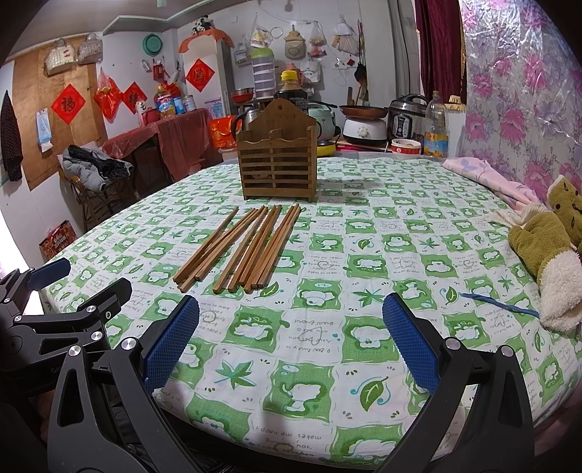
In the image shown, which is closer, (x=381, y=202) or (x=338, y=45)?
(x=381, y=202)

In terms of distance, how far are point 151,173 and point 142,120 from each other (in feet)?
2.82

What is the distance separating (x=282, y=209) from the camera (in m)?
0.39

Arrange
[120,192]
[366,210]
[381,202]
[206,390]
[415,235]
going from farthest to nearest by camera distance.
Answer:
[120,192]
[381,202]
[366,210]
[415,235]
[206,390]

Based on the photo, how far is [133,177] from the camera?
1.87 m

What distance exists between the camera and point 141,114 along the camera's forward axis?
1.39 metres

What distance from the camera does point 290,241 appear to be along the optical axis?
11.56 inches

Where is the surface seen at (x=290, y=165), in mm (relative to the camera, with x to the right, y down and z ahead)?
(-2, -121, 389)

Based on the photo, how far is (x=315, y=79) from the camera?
2037 mm

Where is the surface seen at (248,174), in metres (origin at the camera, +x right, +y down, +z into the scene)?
(-0.082, -0.112, 0.418)

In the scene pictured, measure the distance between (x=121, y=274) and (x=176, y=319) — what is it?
0.752 ft

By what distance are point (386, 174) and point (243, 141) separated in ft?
1.24

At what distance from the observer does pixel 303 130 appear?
407mm

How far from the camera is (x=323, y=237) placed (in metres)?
0.29

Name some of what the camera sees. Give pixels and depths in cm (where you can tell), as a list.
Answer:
- green plush toy [546,247]
- slatted wooden utensil holder [277,164]: 39.4 cm
- green-and-white tablecloth [364,262]: 24.1 cm
- blue cord [498,304]

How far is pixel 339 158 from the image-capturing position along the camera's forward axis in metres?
0.72

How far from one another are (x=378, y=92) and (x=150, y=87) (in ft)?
9.23

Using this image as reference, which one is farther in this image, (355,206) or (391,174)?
(391,174)
